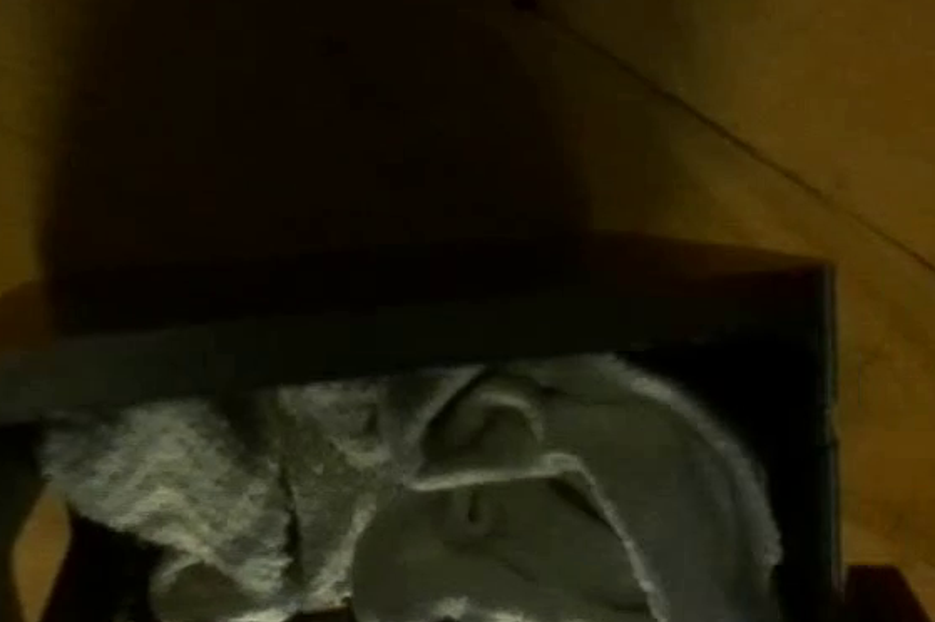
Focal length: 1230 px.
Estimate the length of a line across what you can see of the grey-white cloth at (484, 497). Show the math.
Real size ≈ 12.4 cm
Edges: (41, 456), (775, 525)
Apparent size = √((775 − 41)² + (525 − 456)²) = 737 px
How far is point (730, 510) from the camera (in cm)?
20.9
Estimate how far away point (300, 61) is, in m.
0.287
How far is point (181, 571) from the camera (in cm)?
25.6
